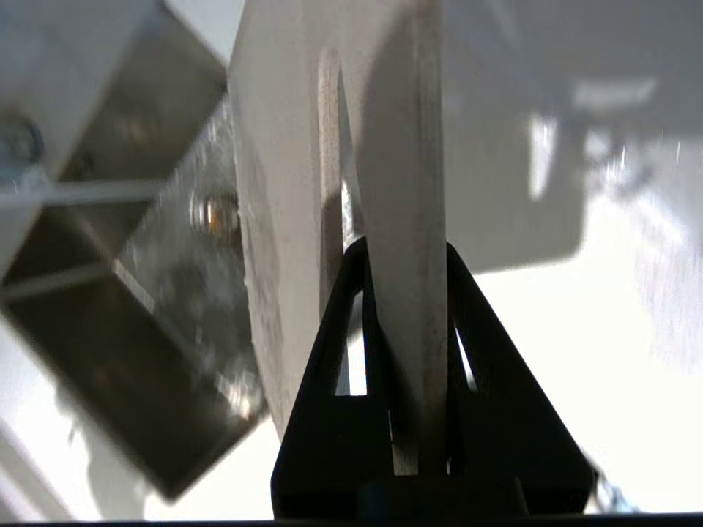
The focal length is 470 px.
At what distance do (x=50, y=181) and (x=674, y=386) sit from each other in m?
0.725

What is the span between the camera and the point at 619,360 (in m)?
0.411

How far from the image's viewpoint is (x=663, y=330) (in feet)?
1.291

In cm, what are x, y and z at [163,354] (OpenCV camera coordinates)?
(-33.5, 16.2, 82.4)

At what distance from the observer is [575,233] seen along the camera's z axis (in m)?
0.399

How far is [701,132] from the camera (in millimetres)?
350

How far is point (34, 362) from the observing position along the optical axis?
2.321 ft

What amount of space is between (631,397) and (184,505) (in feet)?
1.933

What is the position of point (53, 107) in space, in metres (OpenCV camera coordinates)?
(-0.359, -0.187, 0.555)

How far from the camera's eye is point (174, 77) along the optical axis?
0.605 metres

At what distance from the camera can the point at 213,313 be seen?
2.712 feet

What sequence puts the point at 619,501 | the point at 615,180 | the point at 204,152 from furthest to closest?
1. the point at 204,152
2. the point at 619,501
3. the point at 615,180

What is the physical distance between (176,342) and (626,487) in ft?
2.383

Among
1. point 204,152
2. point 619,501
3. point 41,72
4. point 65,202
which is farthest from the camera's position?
point 204,152

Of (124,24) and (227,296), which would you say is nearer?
(124,24)

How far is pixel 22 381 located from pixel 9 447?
0.123 meters

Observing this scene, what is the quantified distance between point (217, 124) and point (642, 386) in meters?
0.655

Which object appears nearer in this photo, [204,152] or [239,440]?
[239,440]

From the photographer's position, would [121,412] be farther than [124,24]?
Yes

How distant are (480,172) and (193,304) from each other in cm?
60.4

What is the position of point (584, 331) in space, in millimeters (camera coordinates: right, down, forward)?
(209, 61, 416)

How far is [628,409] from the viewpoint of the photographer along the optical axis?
0.418 meters

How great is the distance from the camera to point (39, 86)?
555mm
